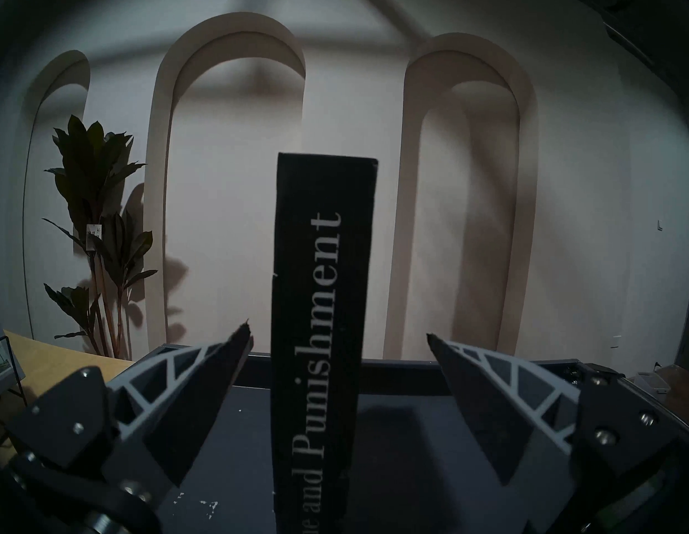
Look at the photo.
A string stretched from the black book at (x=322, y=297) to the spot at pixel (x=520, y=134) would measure 6.4 feet.
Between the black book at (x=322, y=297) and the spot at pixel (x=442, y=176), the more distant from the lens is the spot at pixel (x=442, y=176).
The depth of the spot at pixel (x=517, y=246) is 5.0 feet.
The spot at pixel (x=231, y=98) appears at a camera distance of 4.6 feet.
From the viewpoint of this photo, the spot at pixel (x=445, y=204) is 5.1 feet away.
